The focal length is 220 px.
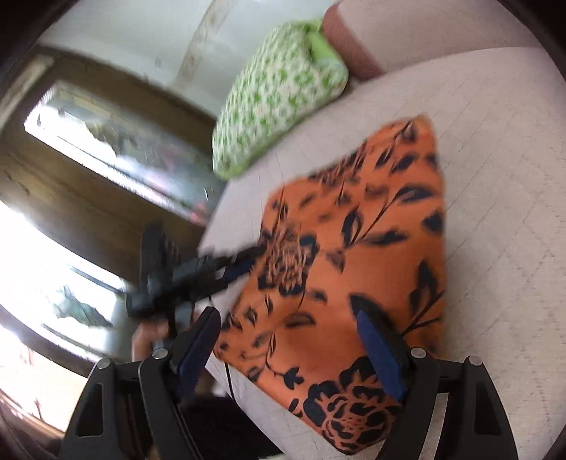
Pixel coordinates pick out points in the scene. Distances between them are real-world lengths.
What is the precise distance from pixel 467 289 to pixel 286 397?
0.530ft

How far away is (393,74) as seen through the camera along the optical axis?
30.9cm

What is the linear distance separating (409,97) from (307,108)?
0.260 meters

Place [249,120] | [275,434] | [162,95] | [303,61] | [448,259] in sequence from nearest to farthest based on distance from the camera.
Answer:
[448,259]
[275,434]
[303,61]
[249,120]
[162,95]

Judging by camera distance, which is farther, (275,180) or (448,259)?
(275,180)

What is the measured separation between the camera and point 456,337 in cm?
11.3

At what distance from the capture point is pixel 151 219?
2.801 feet

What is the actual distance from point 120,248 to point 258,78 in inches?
34.16

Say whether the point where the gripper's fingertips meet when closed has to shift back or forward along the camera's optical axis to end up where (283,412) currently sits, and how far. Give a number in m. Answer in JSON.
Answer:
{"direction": "forward", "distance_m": 0.069}

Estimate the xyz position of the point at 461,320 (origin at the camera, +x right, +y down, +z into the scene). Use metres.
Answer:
(0.130, 0.055, 0.117)

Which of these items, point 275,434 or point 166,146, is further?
point 166,146

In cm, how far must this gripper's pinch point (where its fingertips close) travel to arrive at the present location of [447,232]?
15.3

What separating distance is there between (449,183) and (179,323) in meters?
0.332

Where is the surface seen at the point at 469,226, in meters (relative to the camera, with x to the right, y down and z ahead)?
(0.159, -0.018, 0.138)

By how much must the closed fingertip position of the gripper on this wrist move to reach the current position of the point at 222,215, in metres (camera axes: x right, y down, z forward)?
(-0.189, -0.131, 0.490)

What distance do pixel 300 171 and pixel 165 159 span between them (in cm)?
85.4

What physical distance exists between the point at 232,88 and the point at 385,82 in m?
0.448

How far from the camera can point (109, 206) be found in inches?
28.23

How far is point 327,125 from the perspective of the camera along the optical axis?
1.298 ft

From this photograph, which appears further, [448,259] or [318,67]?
[318,67]

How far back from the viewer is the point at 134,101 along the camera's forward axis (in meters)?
0.697

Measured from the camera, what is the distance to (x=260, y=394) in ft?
0.774

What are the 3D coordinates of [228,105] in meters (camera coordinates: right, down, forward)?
(-0.174, -0.424, 0.538)

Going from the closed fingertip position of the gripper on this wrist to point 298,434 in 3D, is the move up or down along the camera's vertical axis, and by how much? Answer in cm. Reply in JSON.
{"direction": "down", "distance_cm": 16.2}

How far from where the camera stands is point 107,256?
2.394 feet

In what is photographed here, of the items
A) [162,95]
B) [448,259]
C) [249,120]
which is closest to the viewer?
[448,259]

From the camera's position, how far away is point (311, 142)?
411 millimetres
